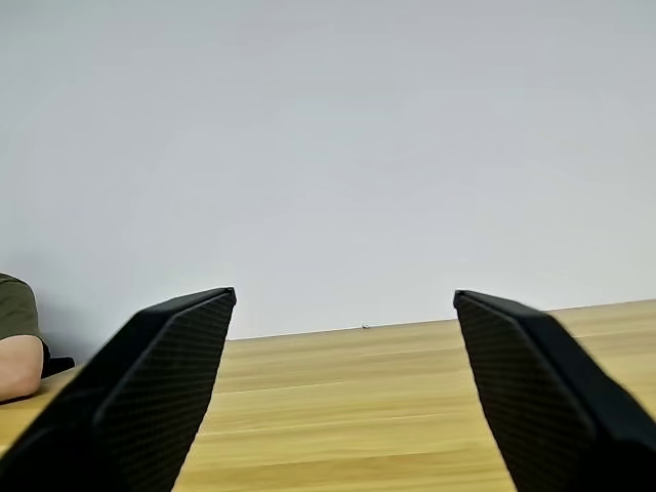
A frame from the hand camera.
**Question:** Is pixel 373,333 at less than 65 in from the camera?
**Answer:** Yes

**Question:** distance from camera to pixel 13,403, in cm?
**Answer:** 49.3 cm

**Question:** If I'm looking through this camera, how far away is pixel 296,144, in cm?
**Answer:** 70.2 cm

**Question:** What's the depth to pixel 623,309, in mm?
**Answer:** 659 mm

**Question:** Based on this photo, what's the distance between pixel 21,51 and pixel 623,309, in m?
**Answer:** 1.486 m

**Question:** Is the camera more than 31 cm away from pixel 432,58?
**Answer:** Yes

